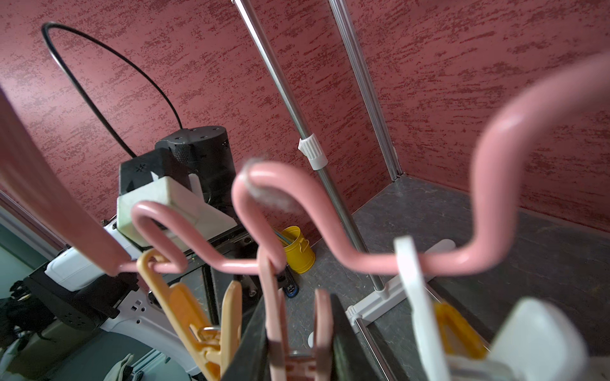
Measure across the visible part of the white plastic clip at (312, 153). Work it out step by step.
Actual size ≈ 5.0 cm
Edge pixels: (305, 139), (320, 169)
Size in the image = sqrt((320 - 305)^2 + (169 - 139)^2) = 34 px
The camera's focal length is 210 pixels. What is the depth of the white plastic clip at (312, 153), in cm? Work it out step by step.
Depth = focal length * actual size / size in the image = 210 * 5.0 / 34 = 30.9 cm
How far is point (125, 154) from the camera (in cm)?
58.5
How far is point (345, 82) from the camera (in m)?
0.746
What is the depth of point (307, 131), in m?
0.317
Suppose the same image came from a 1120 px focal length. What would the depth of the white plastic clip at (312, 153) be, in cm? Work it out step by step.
Depth = focal length * actual size / size in the image = 1120 * 5.0 / 34 = 164.7 cm
